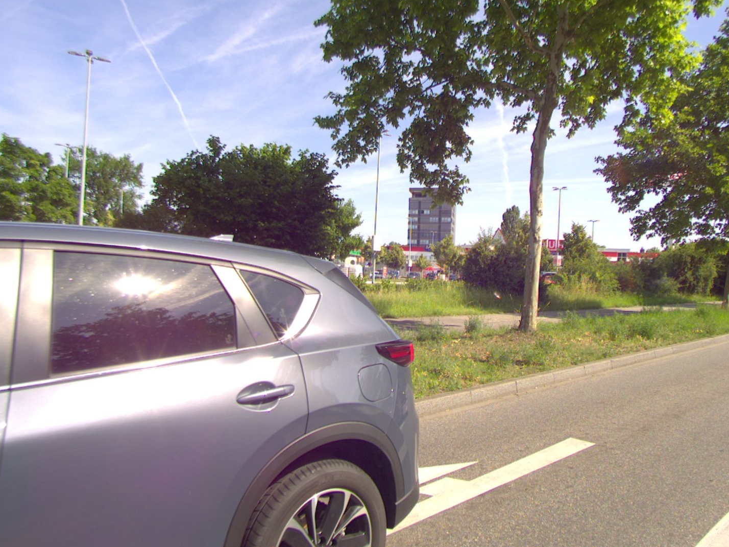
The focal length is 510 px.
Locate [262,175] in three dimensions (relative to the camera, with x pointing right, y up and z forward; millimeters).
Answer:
(-2809, 2595, 13956)

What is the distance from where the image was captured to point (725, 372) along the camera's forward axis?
8.45 metres

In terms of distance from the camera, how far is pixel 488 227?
80.6 feet

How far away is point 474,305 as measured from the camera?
21069 millimetres

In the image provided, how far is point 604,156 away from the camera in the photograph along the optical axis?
21.3 metres

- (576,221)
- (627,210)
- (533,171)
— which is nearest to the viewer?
(533,171)

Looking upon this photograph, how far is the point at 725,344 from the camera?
40.3 feet

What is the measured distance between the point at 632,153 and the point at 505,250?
6829 millimetres

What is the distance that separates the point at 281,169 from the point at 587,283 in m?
19.3

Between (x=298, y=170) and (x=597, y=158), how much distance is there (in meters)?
13.2

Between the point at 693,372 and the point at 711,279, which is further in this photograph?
the point at 711,279

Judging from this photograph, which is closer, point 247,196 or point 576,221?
point 247,196

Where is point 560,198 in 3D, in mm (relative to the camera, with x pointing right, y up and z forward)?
(24645, 9022, 63619)

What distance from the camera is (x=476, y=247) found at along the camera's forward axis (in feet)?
78.9

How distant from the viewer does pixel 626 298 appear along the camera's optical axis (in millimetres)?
28682

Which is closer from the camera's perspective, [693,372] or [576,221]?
[693,372]

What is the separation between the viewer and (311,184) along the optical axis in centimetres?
1406

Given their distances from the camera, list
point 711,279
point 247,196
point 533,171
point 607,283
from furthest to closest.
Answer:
point 711,279 → point 607,283 → point 247,196 → point 533,171

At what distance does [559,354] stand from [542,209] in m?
3.48

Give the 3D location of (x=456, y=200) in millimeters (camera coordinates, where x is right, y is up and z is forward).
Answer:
(2606, 1989, 14425)

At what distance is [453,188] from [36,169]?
26.0 meters

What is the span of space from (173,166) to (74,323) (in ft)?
43.3

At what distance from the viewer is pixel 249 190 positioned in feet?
44.9
